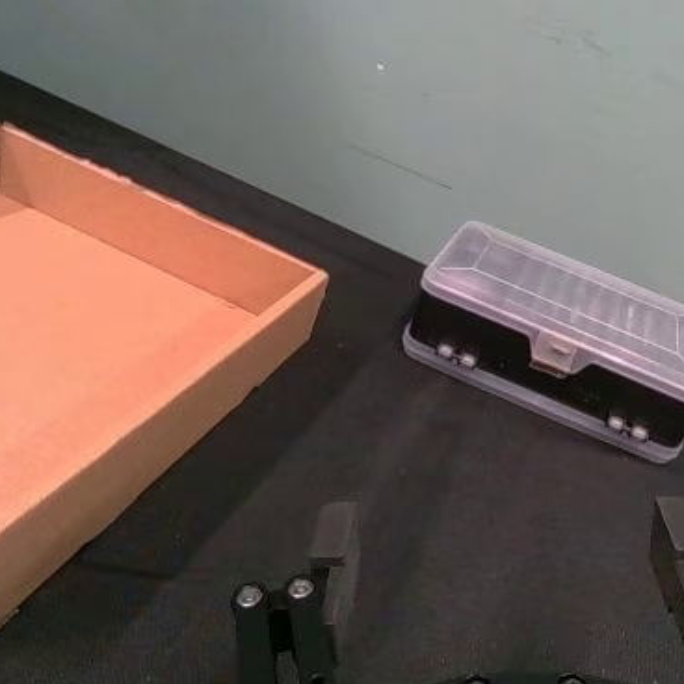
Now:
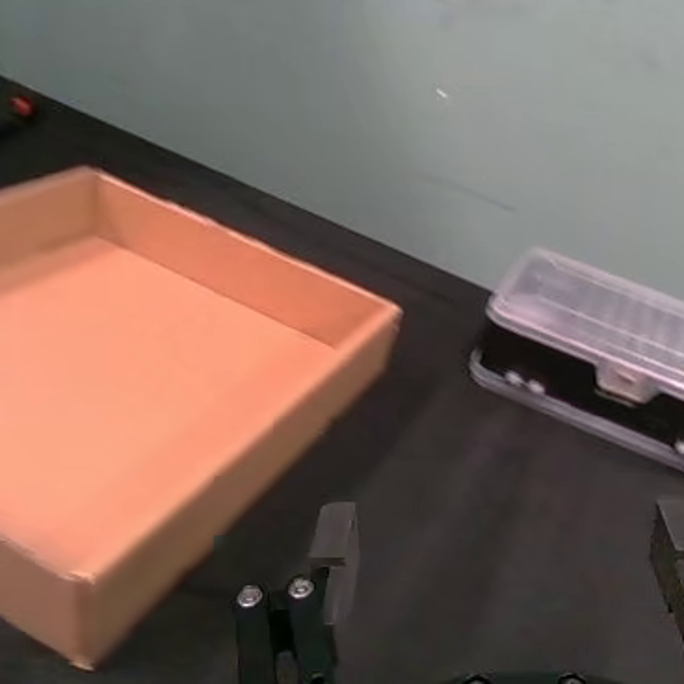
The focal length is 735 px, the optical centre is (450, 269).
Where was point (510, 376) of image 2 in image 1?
[440, 348]
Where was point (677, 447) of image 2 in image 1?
[609, 421]
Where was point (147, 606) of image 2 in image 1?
[42, 583]
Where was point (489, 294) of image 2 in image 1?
[422, 266]
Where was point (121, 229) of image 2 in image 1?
[28, 186]
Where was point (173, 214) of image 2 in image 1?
[86, 171]
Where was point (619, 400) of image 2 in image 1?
[552, 373]
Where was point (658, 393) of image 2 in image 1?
[592, 365]
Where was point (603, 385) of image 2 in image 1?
[536, 358]
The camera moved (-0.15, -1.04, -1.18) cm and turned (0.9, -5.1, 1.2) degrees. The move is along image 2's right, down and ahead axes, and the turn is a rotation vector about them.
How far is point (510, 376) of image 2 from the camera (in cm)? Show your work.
Match in image 1: (440, 348)
Lens distortion: small
With the camera's turn undone = (440, 348) rotated by (-0.9, 5.1, -1.2) degrees = (507, 359)
Parallax in y = 359 - 376 = -17 px
Pixels from centre = 359 - 269 = 90 px
Depth = (focal length * move down - pixels from centre * move ahead) / parallax = (735 * (-1.04) - 90 * (-1.18)) / (-17) = (-764.4 - (-106.2)) / (-17) = -658.2 / (-17) = 38.7 cm
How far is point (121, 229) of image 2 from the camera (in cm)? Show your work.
Match in image 1: (28, 186)
Lens distortion: small
With the camera's turn undone = (28, 186) rotated by (-0.9, 5.1, -1.2) degrees = (110, 209)
Parallax in y = 209 - 229 = -20 px
Pixels from centre = 209 - 269 = -60 px
Depth = (focal length * move down - pixels from centre * move ahead) / parallax = (735 * (-1.04) - (-60) * (-1.18)) / (-20) = (-764.4 - 70.8) / (-20) = -835.2 / (-20) = 41.8 cm
